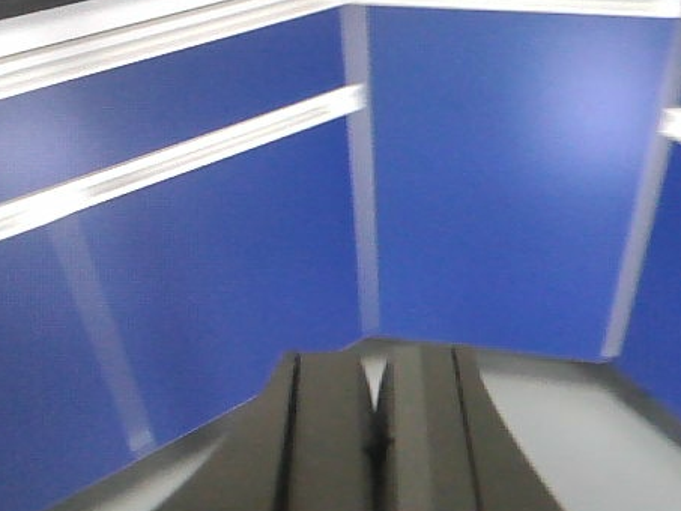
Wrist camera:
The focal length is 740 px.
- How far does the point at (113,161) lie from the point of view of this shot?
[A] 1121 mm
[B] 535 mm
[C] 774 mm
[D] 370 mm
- [C] 774 mm
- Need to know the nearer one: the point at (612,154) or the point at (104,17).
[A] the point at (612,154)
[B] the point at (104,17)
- [B] the point at (104,17)
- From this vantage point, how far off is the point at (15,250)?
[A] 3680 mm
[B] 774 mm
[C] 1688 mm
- [B] 774 mm
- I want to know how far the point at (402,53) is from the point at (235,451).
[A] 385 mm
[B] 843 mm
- [B] 843 mm
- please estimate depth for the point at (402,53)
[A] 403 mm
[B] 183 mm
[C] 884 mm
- [C] 884 mm
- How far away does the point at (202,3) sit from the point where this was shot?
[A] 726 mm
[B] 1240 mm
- [A] 726 mm
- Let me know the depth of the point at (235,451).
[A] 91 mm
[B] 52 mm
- [A] 91 mm
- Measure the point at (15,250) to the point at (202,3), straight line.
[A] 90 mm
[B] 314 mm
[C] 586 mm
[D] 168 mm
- [B] 314 mm
